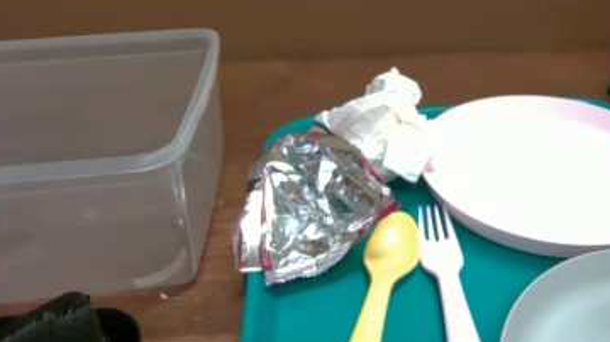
Give the range difference of pixel x=224, y=31 relative to pixel x=405, y=117. Answer: Approximately 236 millimeters
Depth of pixel x=580, y=132 from the viewer? Answer: Approximately 414 millimeters
Verify: pixel x=238, y=176 has smaller depth from the camera than pixel x=502, y=241. Answer: No
How far is pixel x=0, y=21 beyond pixel x=197, y=332 as seen from the camera? Answer: Approximately 319 millimeters
